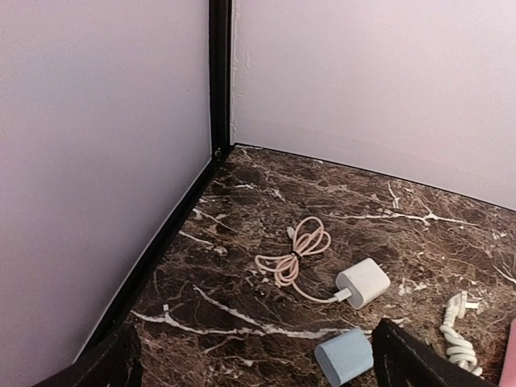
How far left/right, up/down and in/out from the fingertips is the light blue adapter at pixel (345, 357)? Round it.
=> right 8 cm / down 12 cm / forward 6 cm
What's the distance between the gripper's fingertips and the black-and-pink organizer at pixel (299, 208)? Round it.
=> I can't tell, because I don't see any black-and-pink organizer.
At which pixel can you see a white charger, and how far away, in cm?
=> (367, 282), 26 cm
